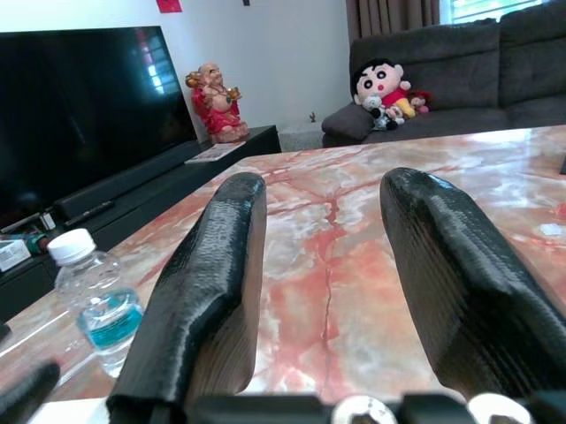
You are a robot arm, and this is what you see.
Along the camera's viewing axis, the spot at (401,258) is 87 millimetres out.
From the camera's viewpoint, the closer of the spot at (550,214) and the spot at (347,352) is the spot at (347,352).
The spot at (448,223) has a depth from the camera of 65 millimetres.
In camera coordinates, the spot at (529,230) has a depth of 380 millimetres.
In this image, the depth of the spot at (311,286) is roughly 380 millimetres.
The spot at (550,214) and the spot at (553,281) sit about 125 millimetres from each other.
The spot at (553,281) lies at roughly 309 millimetres from the camera.
